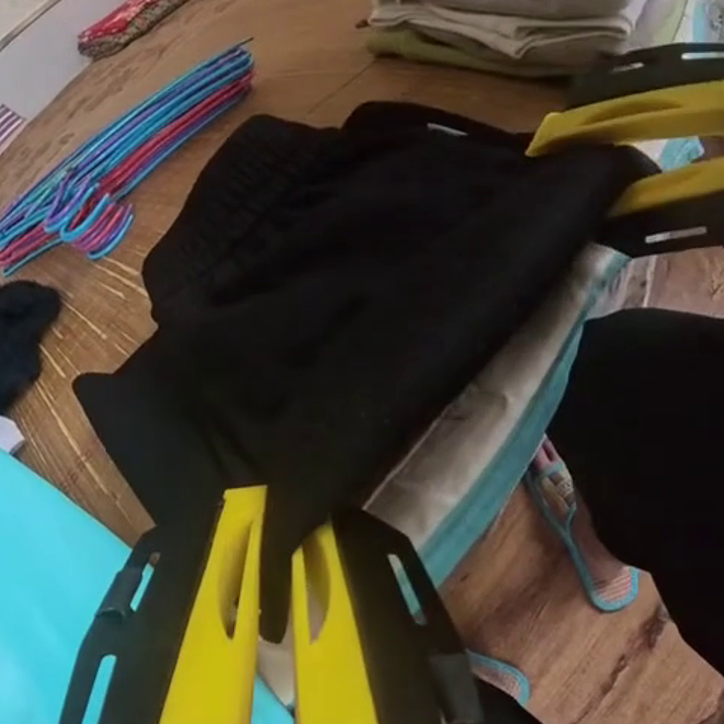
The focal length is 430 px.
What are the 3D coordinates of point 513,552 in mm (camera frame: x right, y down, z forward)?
(280, 316, 689)

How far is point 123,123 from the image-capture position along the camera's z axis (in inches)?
17.29

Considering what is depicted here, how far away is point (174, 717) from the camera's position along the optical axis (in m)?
0.046

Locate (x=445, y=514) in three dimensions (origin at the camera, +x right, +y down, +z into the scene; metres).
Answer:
(0.040, 0.068, 0.188)

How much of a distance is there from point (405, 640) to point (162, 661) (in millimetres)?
46

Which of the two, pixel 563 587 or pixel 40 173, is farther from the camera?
pixel 40 173

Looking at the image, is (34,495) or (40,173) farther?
(40,173)

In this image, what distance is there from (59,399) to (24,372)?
0.076m

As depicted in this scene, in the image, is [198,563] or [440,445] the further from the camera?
[440,445]

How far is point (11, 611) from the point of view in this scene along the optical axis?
7.18 inches

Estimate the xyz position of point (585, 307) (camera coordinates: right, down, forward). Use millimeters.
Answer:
(120, -34, 222)

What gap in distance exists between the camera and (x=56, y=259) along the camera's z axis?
0.499m

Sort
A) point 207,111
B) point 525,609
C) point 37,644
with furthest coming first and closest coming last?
point 525,609 > point 207,111 > point 37,644

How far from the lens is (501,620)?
2.074 ft

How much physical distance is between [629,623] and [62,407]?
34.76 inches

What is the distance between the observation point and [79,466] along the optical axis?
0.940 ft

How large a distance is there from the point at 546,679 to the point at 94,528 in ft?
2.410

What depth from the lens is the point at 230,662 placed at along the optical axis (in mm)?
59

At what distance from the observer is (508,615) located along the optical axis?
633 millimetres

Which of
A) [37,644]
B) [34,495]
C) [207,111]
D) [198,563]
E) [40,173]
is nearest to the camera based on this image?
[198,563]

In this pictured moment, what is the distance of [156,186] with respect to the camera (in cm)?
48.3

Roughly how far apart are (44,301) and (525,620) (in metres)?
0.849

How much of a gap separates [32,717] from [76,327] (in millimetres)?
369
